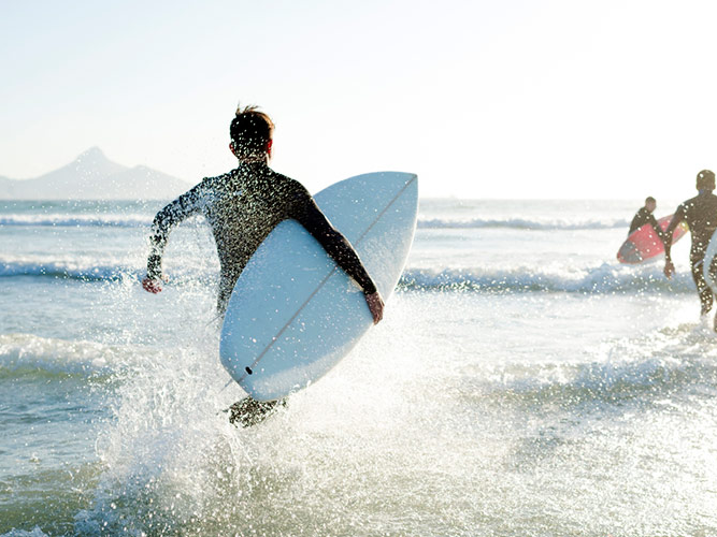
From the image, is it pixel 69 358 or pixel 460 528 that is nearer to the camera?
pixel 460 528

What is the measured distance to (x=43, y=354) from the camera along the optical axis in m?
5.38

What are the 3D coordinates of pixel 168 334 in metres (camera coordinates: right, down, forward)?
(-2.06, 0.71, 6.81)

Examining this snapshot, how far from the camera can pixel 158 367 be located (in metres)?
3.97

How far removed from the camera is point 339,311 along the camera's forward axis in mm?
3248

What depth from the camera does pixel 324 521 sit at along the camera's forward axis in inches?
109

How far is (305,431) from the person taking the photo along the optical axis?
3.81 m

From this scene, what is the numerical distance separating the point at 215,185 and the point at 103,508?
158 centimetres

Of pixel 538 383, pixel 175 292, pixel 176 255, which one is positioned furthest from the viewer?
pixel 176 255

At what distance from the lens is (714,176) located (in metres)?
7.16

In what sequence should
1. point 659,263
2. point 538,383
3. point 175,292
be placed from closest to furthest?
point 538,383
point 175,292
point 659,263

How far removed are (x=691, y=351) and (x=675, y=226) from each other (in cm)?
185

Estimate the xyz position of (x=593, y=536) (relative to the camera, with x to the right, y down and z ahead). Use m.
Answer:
(0.98, 1.11, 2.68)

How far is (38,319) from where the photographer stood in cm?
741

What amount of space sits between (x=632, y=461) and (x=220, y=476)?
2.20m

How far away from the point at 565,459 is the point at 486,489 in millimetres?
659

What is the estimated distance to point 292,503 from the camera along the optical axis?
2922mm

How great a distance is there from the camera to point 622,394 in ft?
15.5

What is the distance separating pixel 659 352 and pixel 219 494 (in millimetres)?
4679

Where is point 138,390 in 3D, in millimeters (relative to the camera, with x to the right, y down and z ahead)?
(-1369, 757, 3912)

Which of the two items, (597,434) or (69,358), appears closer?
(597,434)

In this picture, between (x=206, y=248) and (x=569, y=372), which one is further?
(x=206, y=248)

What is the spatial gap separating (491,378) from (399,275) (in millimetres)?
1603
